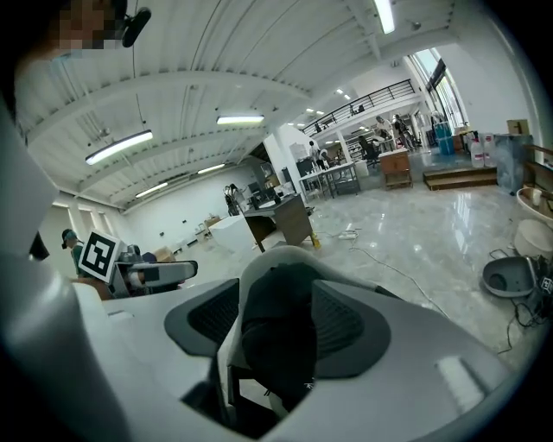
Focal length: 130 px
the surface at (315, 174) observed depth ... 3.34 metres
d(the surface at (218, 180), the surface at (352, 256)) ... 5.74 metres
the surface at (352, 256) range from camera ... 1.22 metres
